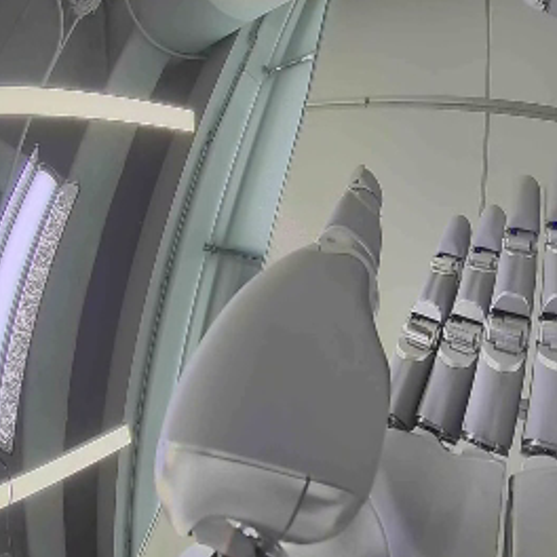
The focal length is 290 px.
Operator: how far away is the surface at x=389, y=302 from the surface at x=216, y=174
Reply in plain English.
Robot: Just about 1.55 metres.
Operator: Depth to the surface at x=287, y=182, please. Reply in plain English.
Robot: Somewhere near 1.34 metres.
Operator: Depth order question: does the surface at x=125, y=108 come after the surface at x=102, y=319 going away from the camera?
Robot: No
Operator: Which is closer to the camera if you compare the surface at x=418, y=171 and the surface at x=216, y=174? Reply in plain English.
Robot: It looks like the surface at x=418, y=171 is nearer.
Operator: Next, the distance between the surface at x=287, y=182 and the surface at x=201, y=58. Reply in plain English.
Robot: It comes to 1.46 metres.
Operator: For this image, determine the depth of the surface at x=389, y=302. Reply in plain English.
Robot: Around 0.97 metres.
